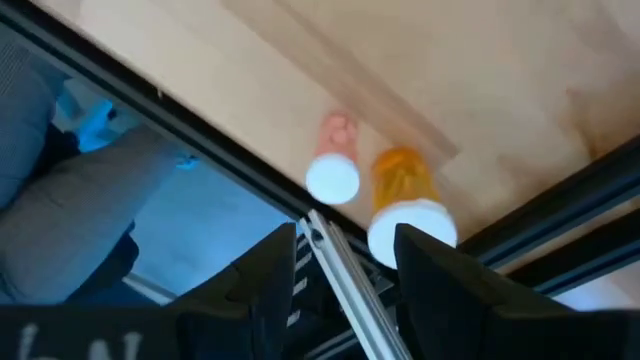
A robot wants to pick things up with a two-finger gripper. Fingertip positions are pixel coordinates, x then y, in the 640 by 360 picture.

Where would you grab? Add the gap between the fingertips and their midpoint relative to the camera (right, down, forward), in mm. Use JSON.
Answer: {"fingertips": [[296, 142], [380, 158]], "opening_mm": 48, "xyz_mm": [10, -15, 180]}

